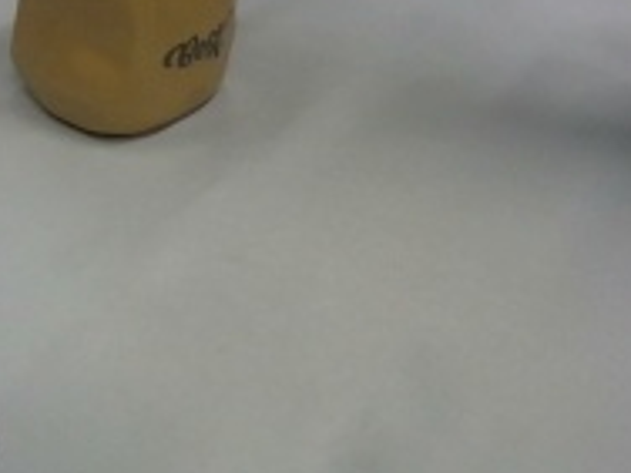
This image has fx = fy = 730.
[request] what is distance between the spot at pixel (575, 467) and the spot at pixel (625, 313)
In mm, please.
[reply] roughly 73mm
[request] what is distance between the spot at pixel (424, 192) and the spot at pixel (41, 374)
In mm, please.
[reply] roughly 157mm
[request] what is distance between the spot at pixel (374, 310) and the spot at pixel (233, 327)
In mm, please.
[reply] roughly 46mm
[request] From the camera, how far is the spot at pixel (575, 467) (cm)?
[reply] Maybe 20.3cm.
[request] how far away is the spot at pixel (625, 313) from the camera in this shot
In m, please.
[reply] Approximately 0.255m.
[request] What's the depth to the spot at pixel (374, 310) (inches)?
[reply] 9.0in.
